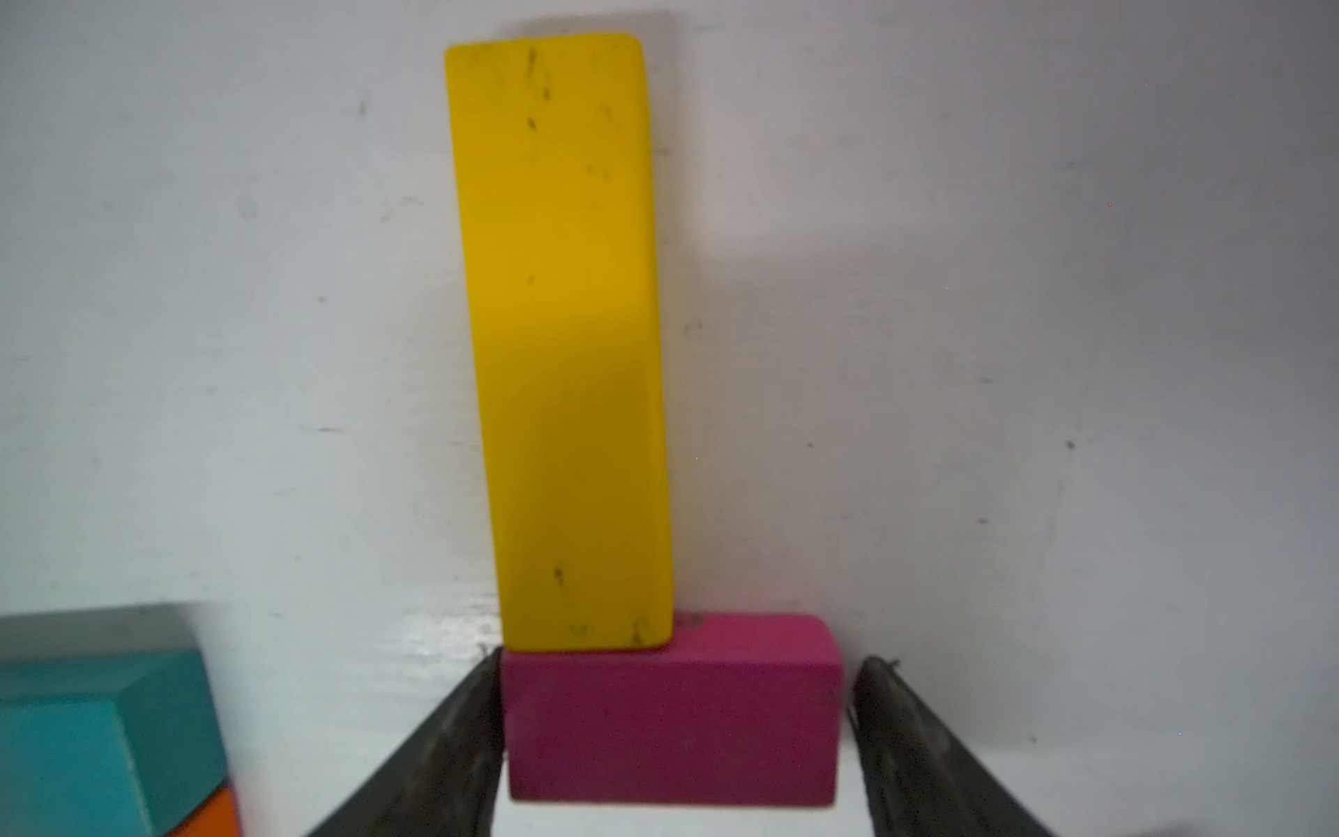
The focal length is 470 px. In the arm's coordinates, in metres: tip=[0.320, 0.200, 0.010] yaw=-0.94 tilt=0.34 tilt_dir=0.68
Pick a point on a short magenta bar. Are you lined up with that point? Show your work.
Short magenta bar: at (673, 713)
Where the gripper would land: (692, 689)
Offset right in the image ≈ -0.003 m
Offset up in the image ≈ 0.002 m
Image right, in the arm's axes = (cos(yaw), sin(yaw)) = (cos(-0.94), sin(-0.94)) = (0.590, -0.808)
Image up, in the arm's axes = (-sin(yaw), cos(yaw)) = (0.808, 0.590)
Move = offset right * image right + offset up * image up = -0.003 * (0.590, -0.808) + 0.002 * (0.808, 0.590) = (0.000, 0.004) m
Goal = tip + move = (0.320, 0.200) + (0.000, 0.004) = (0.320, 0.204) m
Length of the move = sqrt(0.000^2 + 0.004^2) = 0.004 m
Lined up (within 0.02 m)? 0.004 < 0.02, so yes
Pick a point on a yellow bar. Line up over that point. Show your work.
Yellow bar: at (566, 341)
Where the gripper would land: (692, 689)
Offset right in the image ≈ -0.022 m
Offset up in the image ≈ 0.065 m
Image right, in the arm's axes = (cos(yaw), sin(yaw)) = (cos(-0.94), sin(-0.94)) = (0.590, -0.808)
Image up, in the arm's axes = (-sin(yaw), cos(yaw)) = (0.808, 0.590)
Move = offset right * image right + offset up * image up = -0.022 * (0.590, -0.808) + 0.065 * (0.808, 0.590) = (0.040, 0.056) m
Goal = tip + move = (0.320, 0.200) + (0.040, 0.056) = (0.360, 0.256) m
Length of the move = sqrt(0.040^2 + 0.056^2) = 0.069 m
Lined up before moving (within 0.02 m)? 0.069 >= 0.02, so no
